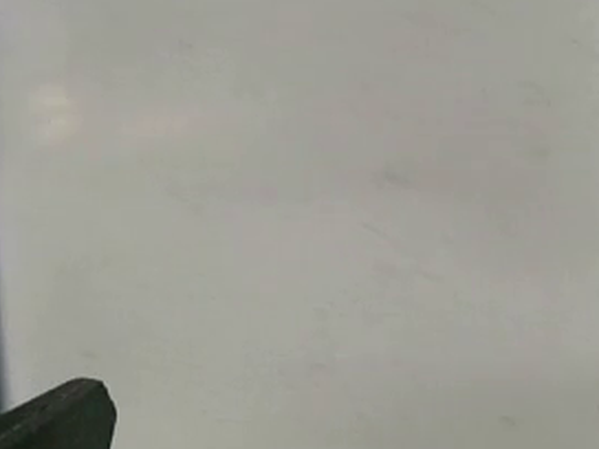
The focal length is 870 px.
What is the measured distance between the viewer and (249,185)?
33.9 cm

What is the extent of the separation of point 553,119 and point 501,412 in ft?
0.329

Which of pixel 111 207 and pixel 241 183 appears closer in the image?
pixel 241 183

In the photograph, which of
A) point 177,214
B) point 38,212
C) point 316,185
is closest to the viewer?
point 316,185

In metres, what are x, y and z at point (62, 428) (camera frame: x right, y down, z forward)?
(-0.035, 0.030, 0.130)

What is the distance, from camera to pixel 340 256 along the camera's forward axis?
12.59 inches

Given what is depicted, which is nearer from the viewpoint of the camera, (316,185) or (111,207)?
(316,185)

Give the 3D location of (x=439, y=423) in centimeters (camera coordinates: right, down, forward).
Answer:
(4.9, 7.0, 29.9)

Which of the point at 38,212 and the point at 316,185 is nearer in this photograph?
the point at 316,185

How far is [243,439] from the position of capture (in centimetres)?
33.6

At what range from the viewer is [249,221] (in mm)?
338

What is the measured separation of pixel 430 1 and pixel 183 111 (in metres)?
0.108

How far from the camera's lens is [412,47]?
310mm

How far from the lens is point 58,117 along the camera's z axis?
386 mm

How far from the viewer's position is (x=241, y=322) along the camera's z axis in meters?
0.339

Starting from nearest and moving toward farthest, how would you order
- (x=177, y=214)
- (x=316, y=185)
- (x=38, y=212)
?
(x=316, y=185) → (x=177, y=214) → (x=38, y=212)

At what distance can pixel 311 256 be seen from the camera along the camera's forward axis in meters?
0.325

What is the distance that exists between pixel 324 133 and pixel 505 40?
7.4 cm

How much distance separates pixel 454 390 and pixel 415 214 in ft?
0.208

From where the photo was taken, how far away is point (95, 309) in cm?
37.2

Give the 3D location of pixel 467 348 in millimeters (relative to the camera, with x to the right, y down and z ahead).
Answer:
(58, 43, 295)

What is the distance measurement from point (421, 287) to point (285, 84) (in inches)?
3.67

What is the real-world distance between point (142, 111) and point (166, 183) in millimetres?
32
